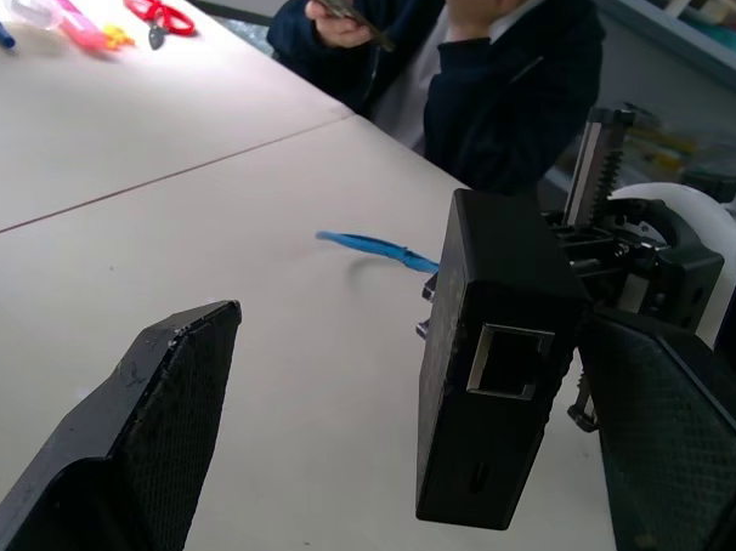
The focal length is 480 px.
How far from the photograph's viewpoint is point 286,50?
785 mm

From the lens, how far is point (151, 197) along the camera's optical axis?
34.2cm

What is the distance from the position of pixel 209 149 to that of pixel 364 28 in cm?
34.7

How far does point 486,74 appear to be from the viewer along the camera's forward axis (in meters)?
0.762

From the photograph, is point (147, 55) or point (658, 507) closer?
point (658, 507)

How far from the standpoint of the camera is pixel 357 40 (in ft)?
2.197

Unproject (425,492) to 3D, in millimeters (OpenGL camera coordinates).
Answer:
(12, -46, -101)

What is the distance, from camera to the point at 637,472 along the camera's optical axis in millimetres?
77

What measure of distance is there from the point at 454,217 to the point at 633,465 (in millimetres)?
64

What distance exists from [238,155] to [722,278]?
16.16 inches

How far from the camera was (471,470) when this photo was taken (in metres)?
0.097

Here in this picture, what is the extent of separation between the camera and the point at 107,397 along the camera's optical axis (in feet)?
0.210

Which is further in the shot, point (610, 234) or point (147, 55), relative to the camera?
point (147, 55)

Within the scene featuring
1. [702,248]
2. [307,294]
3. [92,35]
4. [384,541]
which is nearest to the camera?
[702,248]

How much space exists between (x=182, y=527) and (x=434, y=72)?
892mm

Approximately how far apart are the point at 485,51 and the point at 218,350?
0.786 metres

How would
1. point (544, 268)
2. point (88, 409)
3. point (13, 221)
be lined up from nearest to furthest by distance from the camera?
point (88, 409) < point (544, 268) < point (13, 221)

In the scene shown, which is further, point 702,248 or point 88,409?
point 702,248

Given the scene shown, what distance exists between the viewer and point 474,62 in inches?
30.06

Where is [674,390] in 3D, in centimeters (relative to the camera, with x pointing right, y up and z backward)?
(4.5, -1.7, -6.9)

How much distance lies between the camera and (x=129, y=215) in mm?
316

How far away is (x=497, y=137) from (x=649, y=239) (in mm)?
710

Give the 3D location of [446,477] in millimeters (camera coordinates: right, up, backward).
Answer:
(16, -42, -98)
